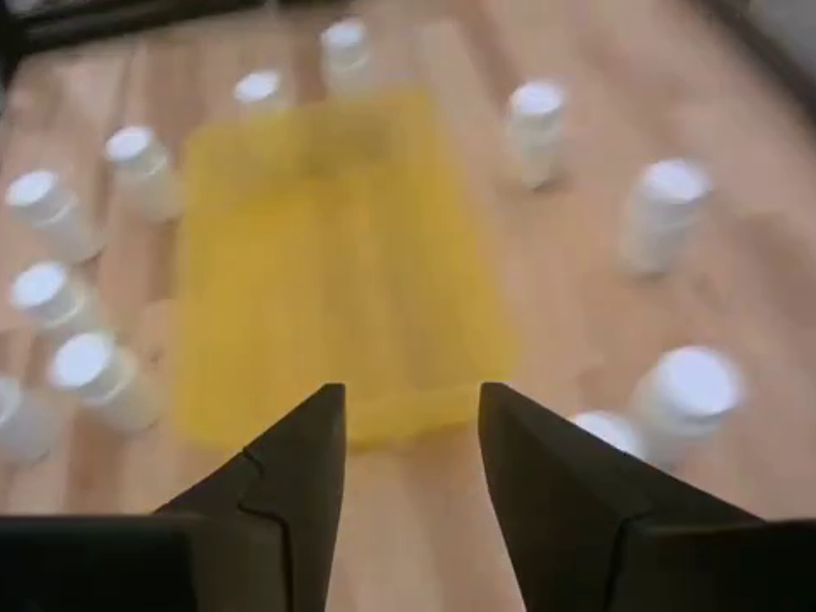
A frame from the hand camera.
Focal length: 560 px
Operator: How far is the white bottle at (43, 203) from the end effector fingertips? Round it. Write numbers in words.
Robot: Thirty-nine centimetres.
